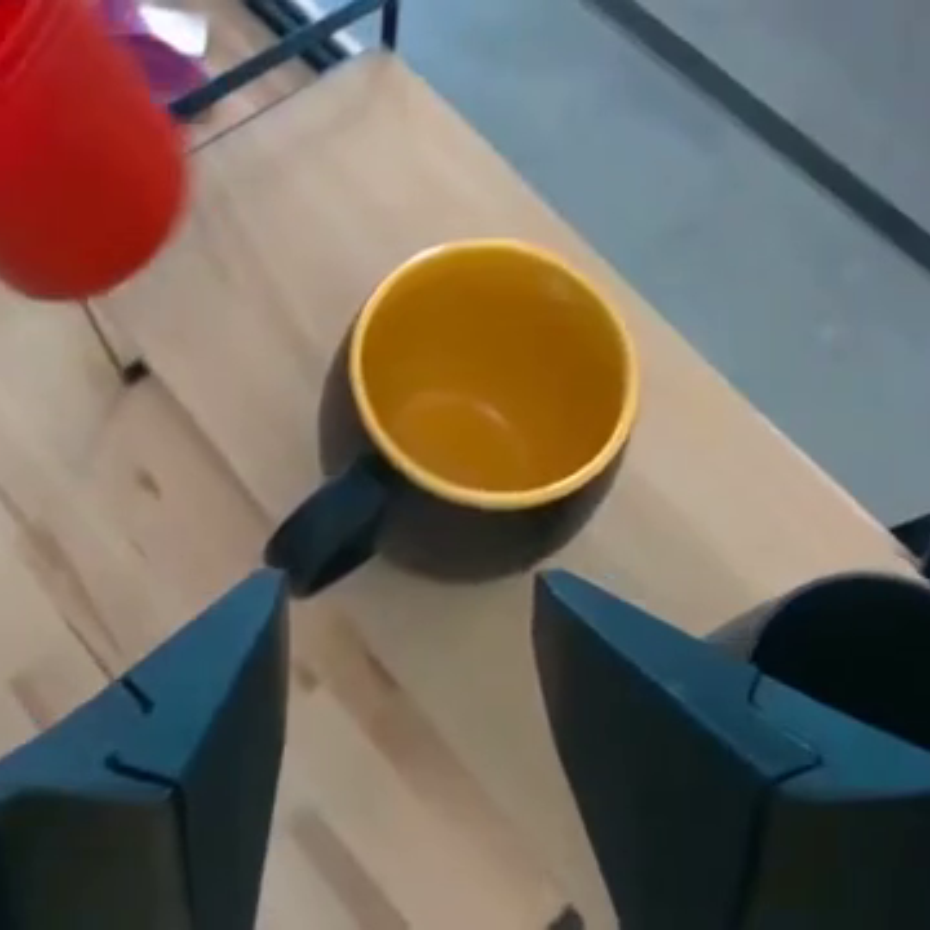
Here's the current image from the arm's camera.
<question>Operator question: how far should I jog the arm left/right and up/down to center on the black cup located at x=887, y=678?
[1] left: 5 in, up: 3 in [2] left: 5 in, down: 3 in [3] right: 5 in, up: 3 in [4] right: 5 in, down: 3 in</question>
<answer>[4]</answer>
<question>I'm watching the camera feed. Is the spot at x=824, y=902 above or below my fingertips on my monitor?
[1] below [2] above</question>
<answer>[1]</answer>
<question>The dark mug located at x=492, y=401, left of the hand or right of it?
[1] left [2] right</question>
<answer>[2]</answer>
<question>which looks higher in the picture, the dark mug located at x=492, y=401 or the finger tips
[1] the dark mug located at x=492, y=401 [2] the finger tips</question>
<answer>[1]</answer>
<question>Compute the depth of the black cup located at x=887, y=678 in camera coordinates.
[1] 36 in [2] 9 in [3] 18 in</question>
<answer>[2]</answer>
